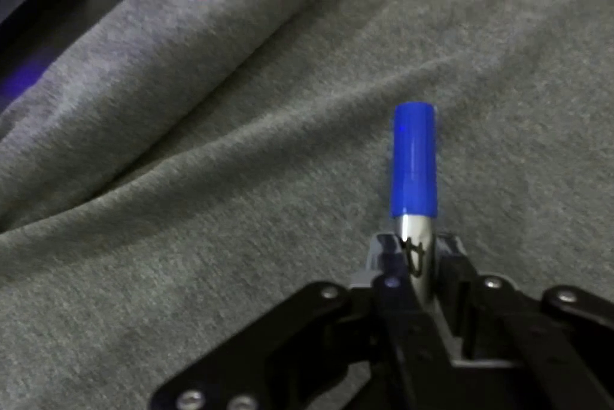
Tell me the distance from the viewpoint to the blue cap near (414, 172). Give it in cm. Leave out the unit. 17.0
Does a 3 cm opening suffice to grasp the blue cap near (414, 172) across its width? Yes.
